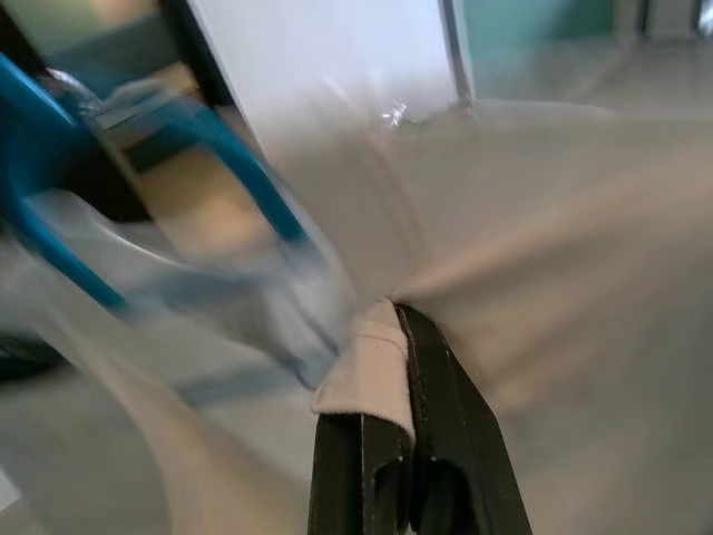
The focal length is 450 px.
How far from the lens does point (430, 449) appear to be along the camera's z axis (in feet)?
0.217

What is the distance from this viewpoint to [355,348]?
3.12 inches

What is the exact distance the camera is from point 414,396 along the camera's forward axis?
7.2cm

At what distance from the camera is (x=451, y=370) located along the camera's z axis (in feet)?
0.254

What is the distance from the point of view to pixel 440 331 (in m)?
0.093

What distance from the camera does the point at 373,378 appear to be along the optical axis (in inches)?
2.89

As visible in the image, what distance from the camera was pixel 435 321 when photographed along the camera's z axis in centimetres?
9.4

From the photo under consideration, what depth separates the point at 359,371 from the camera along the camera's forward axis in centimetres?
7.4
